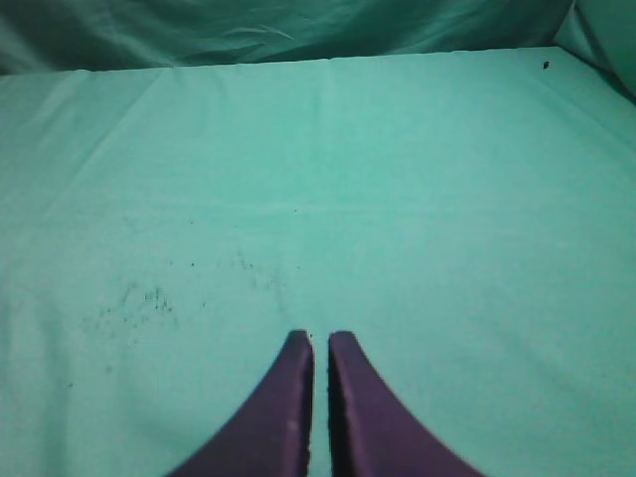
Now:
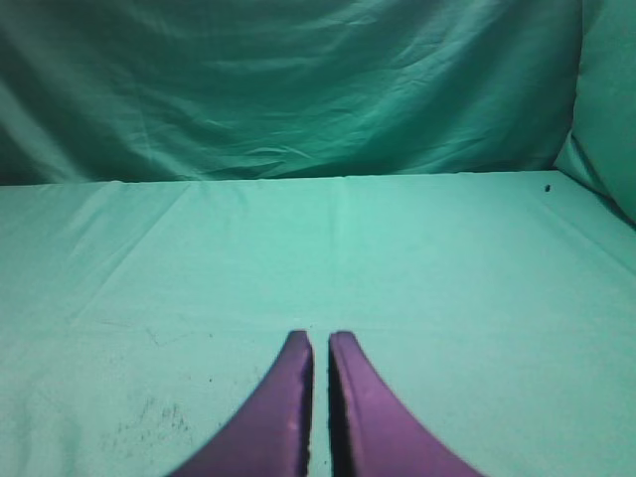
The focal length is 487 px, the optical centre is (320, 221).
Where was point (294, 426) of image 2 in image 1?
on the gripper
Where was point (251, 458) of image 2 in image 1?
on the gripper
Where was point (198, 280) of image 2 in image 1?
[176, 169]
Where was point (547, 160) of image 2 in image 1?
[546, 35]
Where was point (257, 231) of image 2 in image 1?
[237, 117]
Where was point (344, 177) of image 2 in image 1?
[329, 59]
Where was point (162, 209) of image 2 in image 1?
[133, 97]
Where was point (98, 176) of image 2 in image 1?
[63, 65]
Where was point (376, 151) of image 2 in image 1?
[363, 29]
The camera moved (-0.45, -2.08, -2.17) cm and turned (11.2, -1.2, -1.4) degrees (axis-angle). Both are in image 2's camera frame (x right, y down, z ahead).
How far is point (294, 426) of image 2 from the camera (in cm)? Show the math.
Match in image 1: it moves with the camera, so can't triangulate
Estimated depth ≈ 7.5 cm
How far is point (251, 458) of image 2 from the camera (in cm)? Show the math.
Match in image 1: it moves with the camera, so can't triangulate
Estimated depth ≈ 6.5 cm
